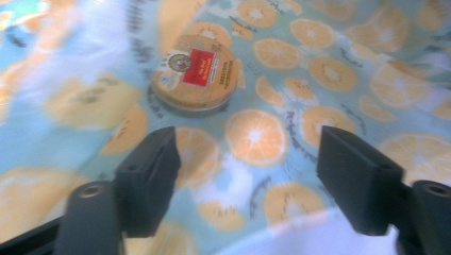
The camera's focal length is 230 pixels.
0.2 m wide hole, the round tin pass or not Yes.
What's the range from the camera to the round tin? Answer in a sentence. Looking through the camera, the round tin is about 0.18 m away.
